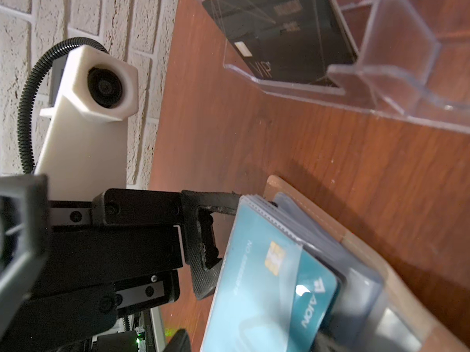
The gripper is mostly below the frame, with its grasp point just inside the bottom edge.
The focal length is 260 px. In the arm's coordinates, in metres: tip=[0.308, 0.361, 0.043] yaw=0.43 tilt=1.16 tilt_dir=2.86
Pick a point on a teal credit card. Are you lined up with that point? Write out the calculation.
Teal credit card: pixel (256, 309)
Going straight down, the gripper lands at: (277, 336)
Gap right in the picture ~ -0.011 m
Gap up in the picture ~ 0.007 m
Picture right, in the arm's axes = (cos(yaw), sin(yaw)) = (cos(0.43), sin(0.43)) = (0.909, 0.417)
Picture up, in the arm's axes = (-sin(yaw), cos(yaw)) = (-0.417, 0.909)
Move = gap right * picture right + gap up * picture up = -0.011 * (0.909, 0.417) + 0.007 * (-0.417, 0.909) = (-0.013, 0.002) m
Goal = tip + move = (0.308, 0.361) + (-0.013, 0.002) = (0.295, 0.363) m
Distance to move = sqrt((-0.013)**2 + 0.002**2) = 0.013 m
Lined up (within 0.02 m)? 0.013 < 0.02, so yes
